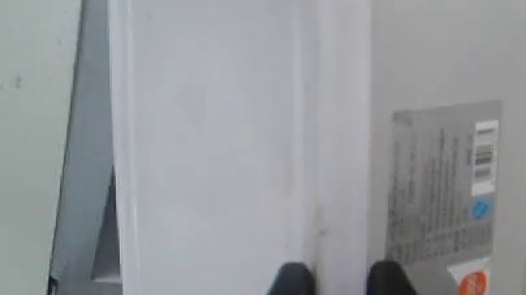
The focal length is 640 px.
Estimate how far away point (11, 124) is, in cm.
78.4
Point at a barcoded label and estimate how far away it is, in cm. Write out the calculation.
Pixel: (486, 139)
Opposite edges: (482, 194), (486, 122)
Span in pixels = √((486 - 482)² + (194 - 122)²) = 72 px
Physical span ≈ 1.7 cm
Depth = focal length × physical span / span in pixels = 640 × 1.7 / 72 = 15.1 cm
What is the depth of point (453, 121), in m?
0.137
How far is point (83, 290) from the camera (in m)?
0.515
